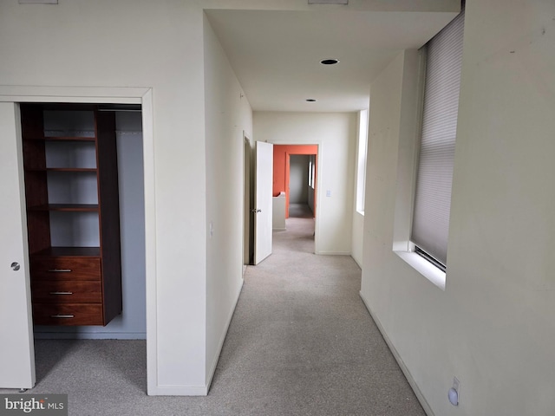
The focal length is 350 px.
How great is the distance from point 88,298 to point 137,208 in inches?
31.1

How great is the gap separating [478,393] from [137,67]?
252cm

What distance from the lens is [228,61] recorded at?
3.05 m

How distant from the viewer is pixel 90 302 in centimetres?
271

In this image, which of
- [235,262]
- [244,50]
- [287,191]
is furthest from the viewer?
[287,191]

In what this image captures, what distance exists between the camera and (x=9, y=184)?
7.27 ft

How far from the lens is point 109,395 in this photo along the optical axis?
2324 mm

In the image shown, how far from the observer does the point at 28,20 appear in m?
2.07

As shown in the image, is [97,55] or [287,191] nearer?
[97,55]

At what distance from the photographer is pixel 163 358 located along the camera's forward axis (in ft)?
7.57

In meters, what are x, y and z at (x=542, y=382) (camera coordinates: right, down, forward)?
(0.93, 0.61, 1.22)

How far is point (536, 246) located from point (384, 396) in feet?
5.21

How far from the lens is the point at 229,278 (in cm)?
341

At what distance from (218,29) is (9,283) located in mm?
2184

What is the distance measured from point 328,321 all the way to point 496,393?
2.10 m

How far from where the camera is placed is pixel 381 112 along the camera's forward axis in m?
3.43

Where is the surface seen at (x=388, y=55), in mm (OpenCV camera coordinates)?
(929, -1269, 2910)

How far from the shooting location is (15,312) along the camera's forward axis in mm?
2303

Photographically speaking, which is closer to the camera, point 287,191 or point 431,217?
point 431,217

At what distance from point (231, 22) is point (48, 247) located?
229 centimetres

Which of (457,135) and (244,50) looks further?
(244,50)

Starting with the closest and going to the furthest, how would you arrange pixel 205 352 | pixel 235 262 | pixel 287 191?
pixel 205 352
pixel 235 262
pixel 287 191

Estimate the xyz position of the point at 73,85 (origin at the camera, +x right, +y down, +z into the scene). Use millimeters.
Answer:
(-1249, -750, 2135)
